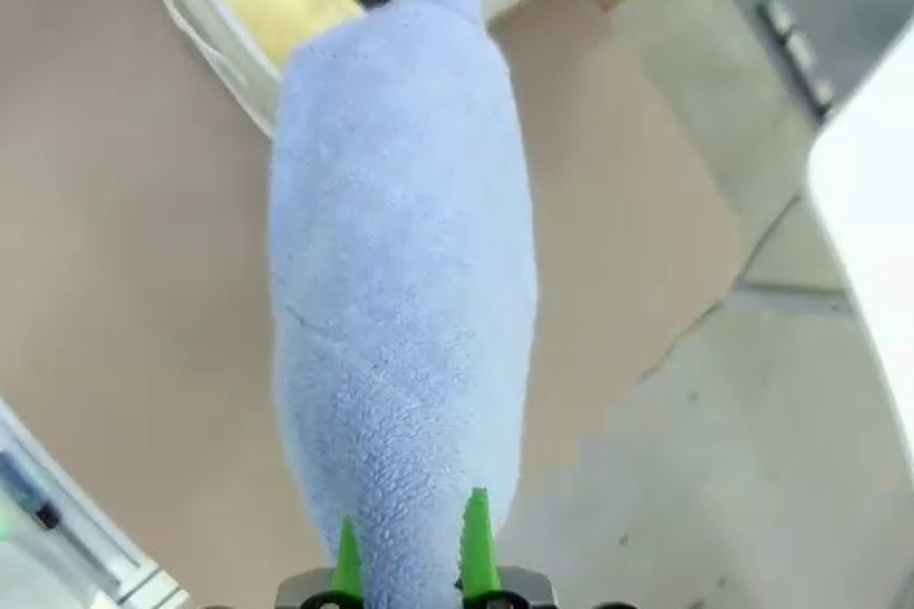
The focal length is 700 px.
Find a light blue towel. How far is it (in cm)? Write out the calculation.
Position in the image: (405, 290)
Edges: (277, 339), (532, 329)
Apparent size = √((532 − 277)² + (339 − 329)²) = 255 px
Physical size ≈ 6.2 cm
Distance = focal length × physical size / apparent size = 700 × 6.2 / 255 = 17.0 cm
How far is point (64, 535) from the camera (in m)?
0.612
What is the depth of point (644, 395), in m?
1.714
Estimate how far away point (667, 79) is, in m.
1.610
